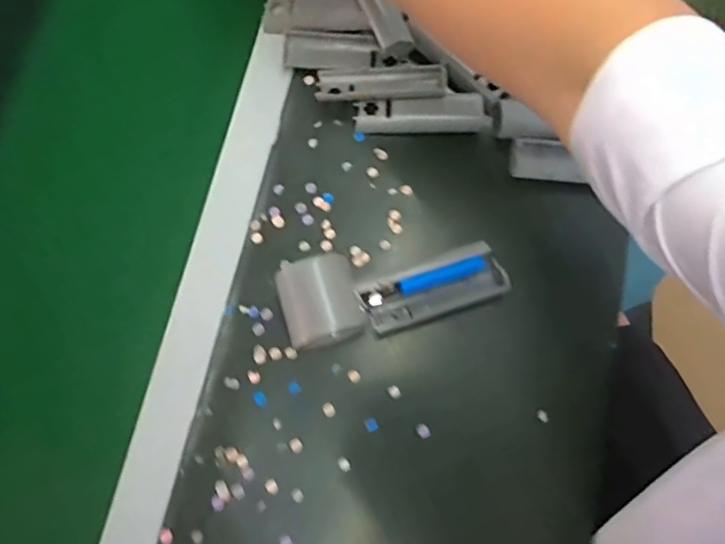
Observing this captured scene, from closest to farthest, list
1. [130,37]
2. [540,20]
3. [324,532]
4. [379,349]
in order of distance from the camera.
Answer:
1. [540,20]
2. [324,532]
3. [379,349]
4. [130,37]

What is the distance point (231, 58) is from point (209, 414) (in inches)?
13.07

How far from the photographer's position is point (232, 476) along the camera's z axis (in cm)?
39.5

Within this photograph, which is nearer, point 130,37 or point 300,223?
point 300,223

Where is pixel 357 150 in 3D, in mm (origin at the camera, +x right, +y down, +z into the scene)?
(-4, -102, 456)

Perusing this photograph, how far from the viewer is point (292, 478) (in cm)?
39.7

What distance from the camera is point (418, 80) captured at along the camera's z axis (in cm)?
45.1

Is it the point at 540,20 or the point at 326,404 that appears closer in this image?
the point at 540,20

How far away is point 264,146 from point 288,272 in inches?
5.09

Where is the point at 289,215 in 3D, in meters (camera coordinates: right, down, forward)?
(-0.059, -0.046, 0.442)

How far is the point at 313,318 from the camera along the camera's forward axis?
37.9 centimetres

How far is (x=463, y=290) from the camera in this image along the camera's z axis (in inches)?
16.10

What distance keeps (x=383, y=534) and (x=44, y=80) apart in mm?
477

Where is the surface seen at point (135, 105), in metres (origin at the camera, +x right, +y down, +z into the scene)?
(-0.212, -0.155, 0.510)

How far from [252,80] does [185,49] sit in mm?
97

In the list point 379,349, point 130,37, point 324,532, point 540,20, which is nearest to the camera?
point 540,20

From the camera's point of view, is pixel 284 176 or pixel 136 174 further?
pixel 136 174

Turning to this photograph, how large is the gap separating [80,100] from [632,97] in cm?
45.6

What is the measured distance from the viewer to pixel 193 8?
508 mm

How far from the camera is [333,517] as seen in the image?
392mm

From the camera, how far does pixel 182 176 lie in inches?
20.94

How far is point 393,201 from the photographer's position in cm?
44.5

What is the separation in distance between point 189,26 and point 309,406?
36.6 cm
